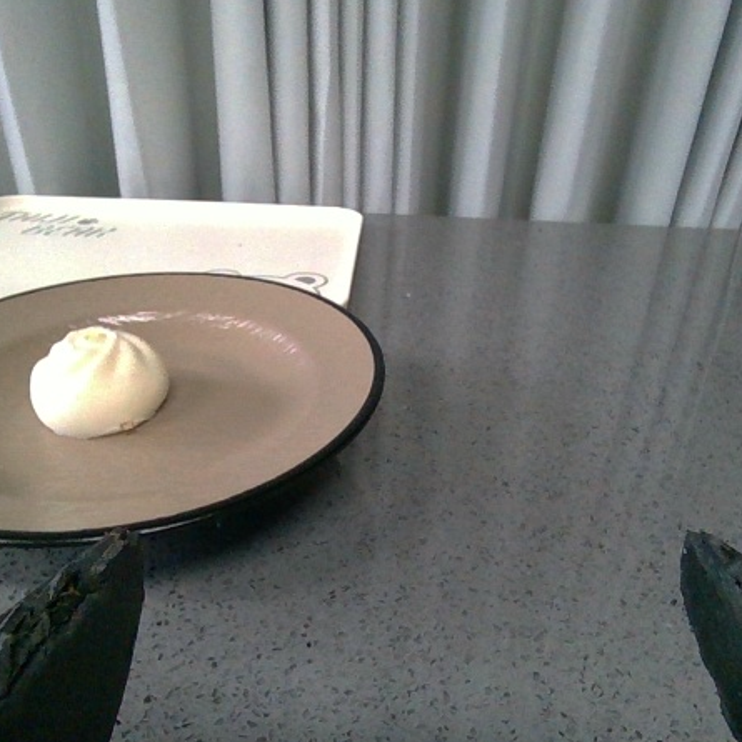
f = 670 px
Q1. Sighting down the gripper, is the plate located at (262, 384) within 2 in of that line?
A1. nope

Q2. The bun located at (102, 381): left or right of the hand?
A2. Looks like left.

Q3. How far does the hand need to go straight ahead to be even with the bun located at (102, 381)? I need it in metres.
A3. 0.165 m more.

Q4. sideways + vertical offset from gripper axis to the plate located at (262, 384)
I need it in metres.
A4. The gripper should go 0.048 m left and 0.084 m down.

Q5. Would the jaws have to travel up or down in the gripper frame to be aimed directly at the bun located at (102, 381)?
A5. For pointing at the bun located at (102, 381), the required vertical shift in the gripper's frame is down.

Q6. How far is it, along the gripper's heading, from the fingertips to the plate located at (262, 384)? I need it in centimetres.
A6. 20.6 cm forward.

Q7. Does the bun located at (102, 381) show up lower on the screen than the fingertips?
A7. Nope.

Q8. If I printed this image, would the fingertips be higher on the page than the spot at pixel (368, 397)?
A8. Nope.

